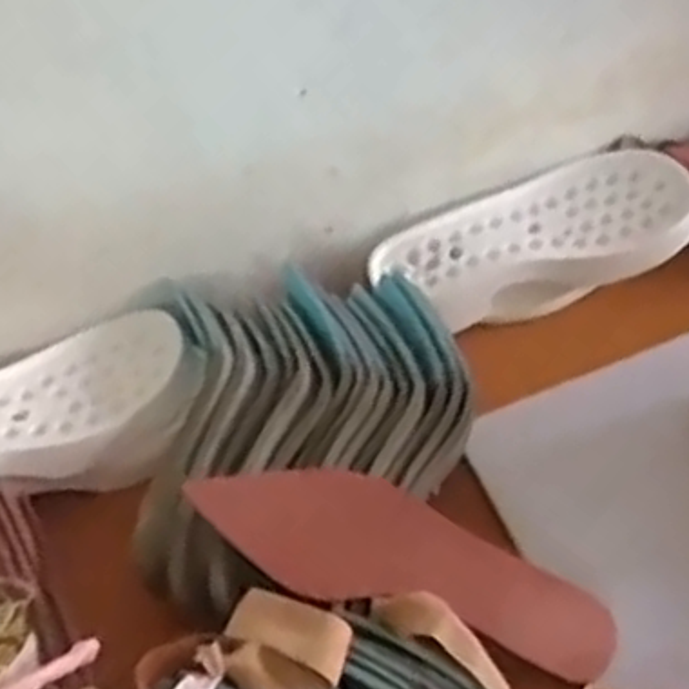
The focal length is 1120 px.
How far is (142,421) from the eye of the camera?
2.440 ft

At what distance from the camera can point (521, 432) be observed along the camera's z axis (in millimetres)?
736

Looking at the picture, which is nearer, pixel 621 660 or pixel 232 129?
pixel 621 660

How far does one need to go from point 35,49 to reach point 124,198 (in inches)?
4.80

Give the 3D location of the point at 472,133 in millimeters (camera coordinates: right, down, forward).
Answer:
(92, -152, 798)

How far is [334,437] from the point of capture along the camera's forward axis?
711 mm

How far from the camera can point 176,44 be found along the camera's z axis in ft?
2.297

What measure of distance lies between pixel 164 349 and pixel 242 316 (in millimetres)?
69

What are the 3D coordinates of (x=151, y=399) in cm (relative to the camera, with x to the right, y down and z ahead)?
(-12.6, 3.6, 75.2)

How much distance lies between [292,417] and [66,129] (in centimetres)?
22.9

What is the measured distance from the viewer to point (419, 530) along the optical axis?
0.668 m

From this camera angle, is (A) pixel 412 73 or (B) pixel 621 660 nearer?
(B) pixel 621 660

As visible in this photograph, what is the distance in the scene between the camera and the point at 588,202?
2.763 ft

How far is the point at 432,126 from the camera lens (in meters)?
0.786

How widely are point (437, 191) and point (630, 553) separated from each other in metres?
0.303

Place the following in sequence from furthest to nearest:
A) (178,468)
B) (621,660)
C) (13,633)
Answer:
(178,468) > (621,660) > (13,633)

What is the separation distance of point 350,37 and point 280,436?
0.855 feet

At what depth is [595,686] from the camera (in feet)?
2.070

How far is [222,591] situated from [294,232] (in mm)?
273

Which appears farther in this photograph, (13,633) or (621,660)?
(621,660)

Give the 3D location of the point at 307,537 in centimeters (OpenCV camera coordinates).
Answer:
(-2.1, 11.3, 66.4)

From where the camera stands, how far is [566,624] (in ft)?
2.150

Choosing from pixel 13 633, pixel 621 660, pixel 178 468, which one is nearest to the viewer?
pixel 13 633
